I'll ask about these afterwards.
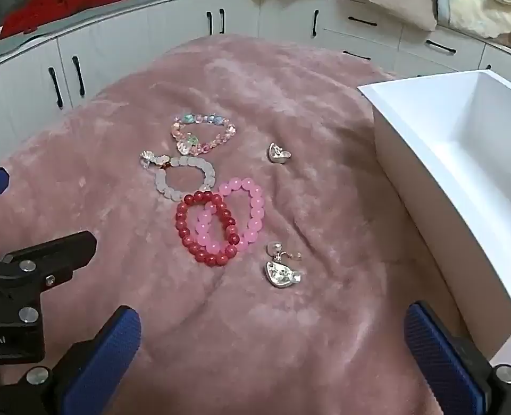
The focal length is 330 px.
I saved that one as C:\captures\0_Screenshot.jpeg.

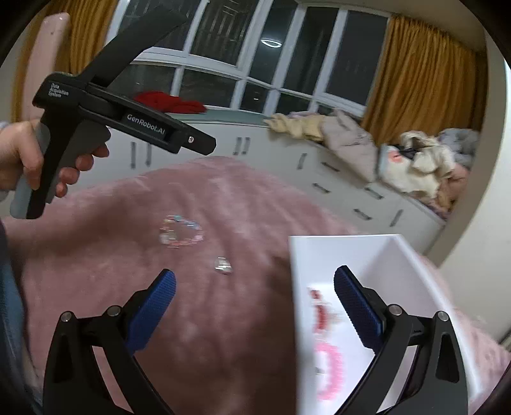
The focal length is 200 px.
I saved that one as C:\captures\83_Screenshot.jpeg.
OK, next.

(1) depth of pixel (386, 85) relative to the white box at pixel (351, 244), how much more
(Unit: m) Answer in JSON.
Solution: {"answer_m": 0.854}
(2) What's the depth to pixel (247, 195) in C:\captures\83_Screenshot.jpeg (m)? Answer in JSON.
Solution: {"answer_m": 0.433}
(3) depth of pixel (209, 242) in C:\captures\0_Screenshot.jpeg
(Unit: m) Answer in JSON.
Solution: {"answer_m": 0.276}
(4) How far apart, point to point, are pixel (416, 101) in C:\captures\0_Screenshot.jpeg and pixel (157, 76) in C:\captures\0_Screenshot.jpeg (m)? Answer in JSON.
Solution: {"answer_m": 0.387}
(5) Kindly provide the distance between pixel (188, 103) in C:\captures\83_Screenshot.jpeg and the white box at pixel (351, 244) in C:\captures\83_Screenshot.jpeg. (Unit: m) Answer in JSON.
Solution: {"answer_m": 1.200}
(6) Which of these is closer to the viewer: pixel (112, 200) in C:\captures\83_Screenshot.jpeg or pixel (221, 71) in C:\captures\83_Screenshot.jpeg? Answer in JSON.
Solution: {"answer": "pixel (112, 200) in C:\\captures\\83_Screenshot.jpeg"}
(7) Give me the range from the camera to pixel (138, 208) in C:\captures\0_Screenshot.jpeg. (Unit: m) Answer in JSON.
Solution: {"answer_m": 0.297}
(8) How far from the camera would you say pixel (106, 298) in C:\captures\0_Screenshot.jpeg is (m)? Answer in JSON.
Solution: {"answer_m": 0.233}
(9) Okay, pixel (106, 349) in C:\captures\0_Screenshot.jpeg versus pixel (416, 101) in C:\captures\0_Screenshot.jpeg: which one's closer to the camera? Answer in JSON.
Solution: {"answer": "pixel (106, 349) in C:\\captures\\0_Screenshot.jpeg"}
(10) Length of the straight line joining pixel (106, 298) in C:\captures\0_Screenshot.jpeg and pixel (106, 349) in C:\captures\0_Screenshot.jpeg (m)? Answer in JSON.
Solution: {"answer_m": 0.171}
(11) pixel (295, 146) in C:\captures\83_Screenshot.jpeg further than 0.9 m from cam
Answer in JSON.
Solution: {"answer": true}
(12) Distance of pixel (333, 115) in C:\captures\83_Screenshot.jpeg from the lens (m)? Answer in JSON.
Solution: {"answer_m": 1.295}
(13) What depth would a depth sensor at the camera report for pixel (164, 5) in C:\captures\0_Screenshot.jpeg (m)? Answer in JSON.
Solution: {"answer_m": 0.963}
